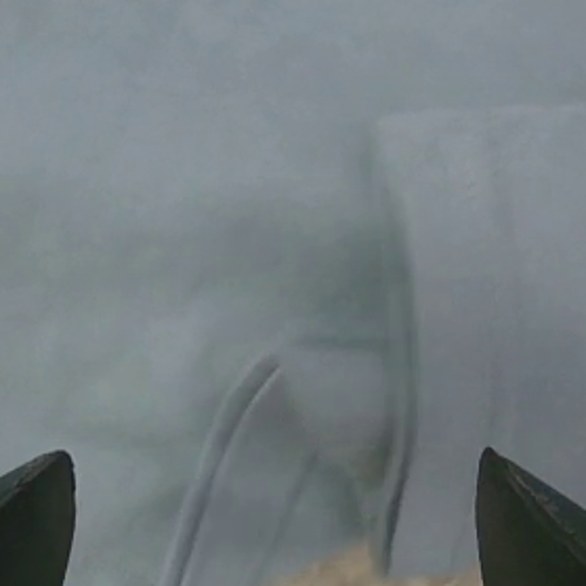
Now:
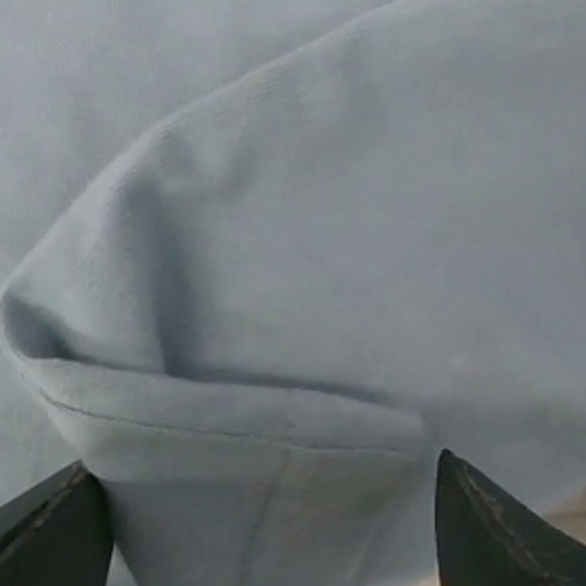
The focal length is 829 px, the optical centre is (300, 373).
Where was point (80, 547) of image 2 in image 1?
on the gripper
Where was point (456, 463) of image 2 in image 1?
on the gripper
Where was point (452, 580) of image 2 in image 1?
on the gripper
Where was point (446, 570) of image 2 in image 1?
on the gripper
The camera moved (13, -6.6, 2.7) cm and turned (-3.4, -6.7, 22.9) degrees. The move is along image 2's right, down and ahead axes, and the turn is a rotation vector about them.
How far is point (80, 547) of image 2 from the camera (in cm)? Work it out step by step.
In image 1: it moves with the camera, so can't triangulate
Estimated depth ~ 12.5 cm
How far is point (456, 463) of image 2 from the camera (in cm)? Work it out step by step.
In image 1: it moves with the camera, so can't triangulate
Estimated depth ~ 13.8 cm
